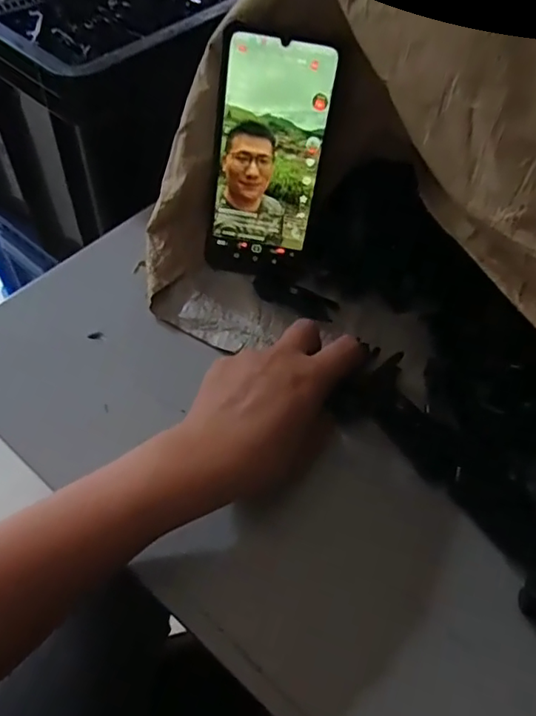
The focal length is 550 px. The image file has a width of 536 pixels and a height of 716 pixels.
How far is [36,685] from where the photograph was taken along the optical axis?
1.244 ft

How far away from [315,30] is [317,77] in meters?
0.026

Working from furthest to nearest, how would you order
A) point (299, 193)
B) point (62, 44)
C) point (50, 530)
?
point (62, 44)
point (299, 193)
point (50, 530)

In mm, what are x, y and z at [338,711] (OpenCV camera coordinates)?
(37, 187, 290)

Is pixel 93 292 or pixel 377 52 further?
pixel 93 292

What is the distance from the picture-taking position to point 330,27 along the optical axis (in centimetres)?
34.3

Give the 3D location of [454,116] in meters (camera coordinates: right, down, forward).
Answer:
(0.097, -0.125, 0.285)

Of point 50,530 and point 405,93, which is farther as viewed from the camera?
point 405,93

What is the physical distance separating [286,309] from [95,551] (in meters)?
0.226

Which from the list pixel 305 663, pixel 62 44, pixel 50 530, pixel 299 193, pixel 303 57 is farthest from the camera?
pixel 62 44

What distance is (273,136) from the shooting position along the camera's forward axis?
1.257 feet

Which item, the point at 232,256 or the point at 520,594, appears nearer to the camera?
the point at 520,594

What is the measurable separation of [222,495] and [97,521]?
6.5 cm

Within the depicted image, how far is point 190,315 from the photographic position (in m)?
0.415

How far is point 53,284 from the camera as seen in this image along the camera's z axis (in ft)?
1.364

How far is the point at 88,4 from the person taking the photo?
618mm

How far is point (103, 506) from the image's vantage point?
267 mm

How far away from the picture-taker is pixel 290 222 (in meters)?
0.416

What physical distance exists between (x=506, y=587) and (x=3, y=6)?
0.714 meters

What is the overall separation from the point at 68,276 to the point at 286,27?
0.761 feet

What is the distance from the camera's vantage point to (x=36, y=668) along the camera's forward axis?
15.08 inches

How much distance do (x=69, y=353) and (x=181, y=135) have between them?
0.587 ft

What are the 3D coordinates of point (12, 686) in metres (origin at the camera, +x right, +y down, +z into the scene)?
(-0.175, 0.225, 0.376)
